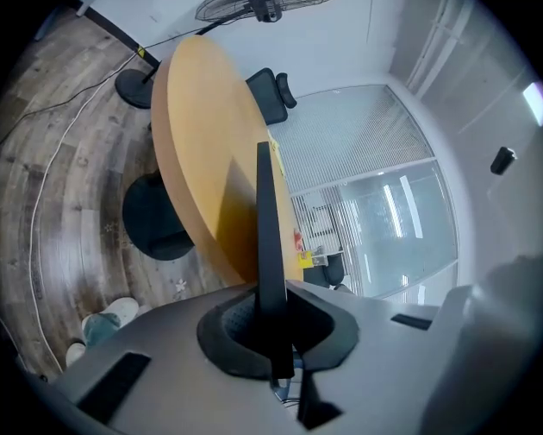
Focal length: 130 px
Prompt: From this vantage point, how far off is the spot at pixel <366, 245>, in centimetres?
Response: Roughly 93.2 centimetres

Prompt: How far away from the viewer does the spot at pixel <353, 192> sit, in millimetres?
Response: Roughly 983 millimetres

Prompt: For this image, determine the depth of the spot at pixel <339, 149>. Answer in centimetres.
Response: Roughly 100.3 centimetres

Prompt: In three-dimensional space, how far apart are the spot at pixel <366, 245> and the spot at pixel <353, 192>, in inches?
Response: Roughly 18.0 inches

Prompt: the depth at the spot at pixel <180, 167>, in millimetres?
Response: Roughly 77 millimetres

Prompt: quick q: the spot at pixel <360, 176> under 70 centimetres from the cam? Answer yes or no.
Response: No

